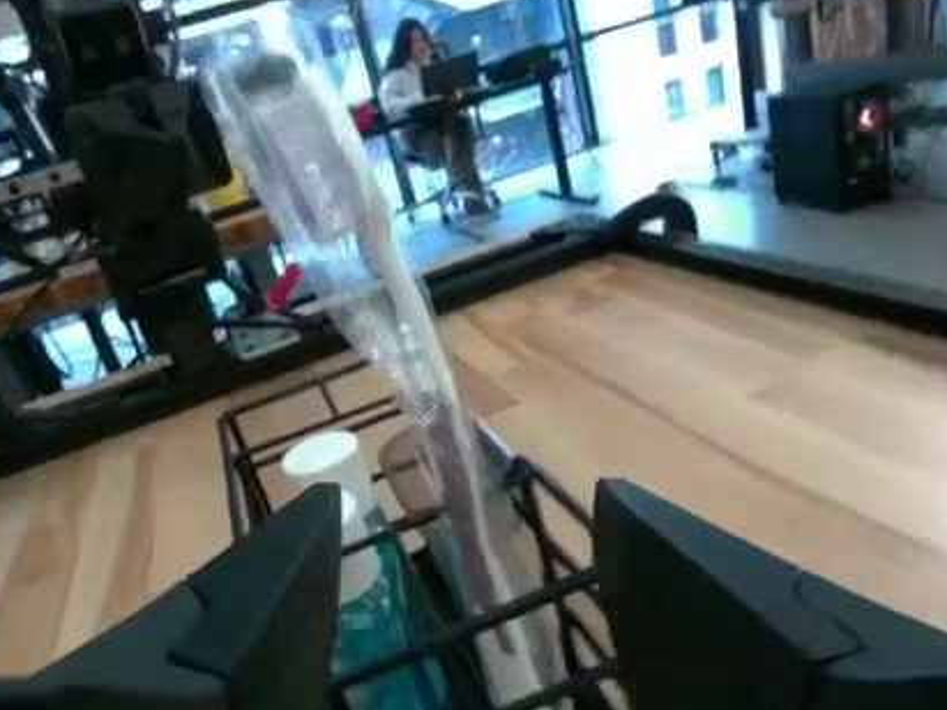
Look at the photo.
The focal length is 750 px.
- how far up or down should you move the gripper, in its own frame, to line up on the white cap @ (x=360, y=588)?
- Down by 54 mm.
- Going 84 mm along the direction the fingers point: short of the white cap @ (x=360, y=588) still?
- No.
- Estimate how far the white cap @ (x=360, y=588) sits to the left or right of the gripper tips.
- Left by 23 mm.
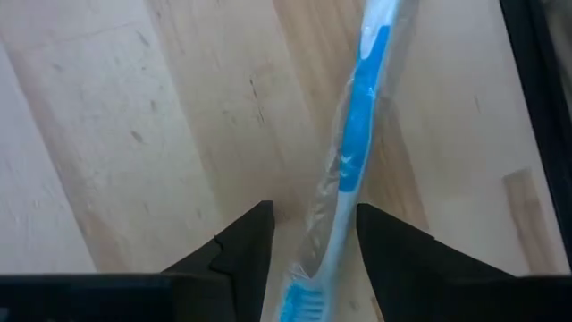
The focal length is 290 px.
- how far up or down should you move the gripper, in its own frame, to line up on the blue plastic-wrapped toothbrush @ (x=353, y=153)?
- Up by 22 mm.
- Estimate how far the blue plastic-wrapped toothbrush @ (x=353, y=153) sits to the left or right of the gripper tips.
- Right by 14 mm.
